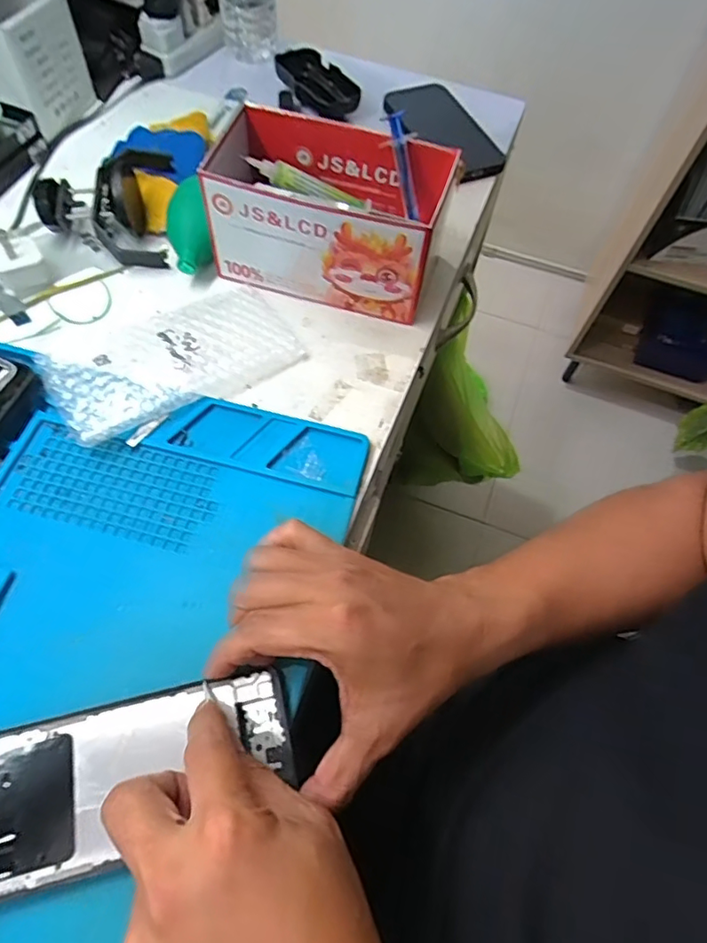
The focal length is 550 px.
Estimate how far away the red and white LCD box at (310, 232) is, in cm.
42.8
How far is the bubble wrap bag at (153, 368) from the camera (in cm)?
40.6
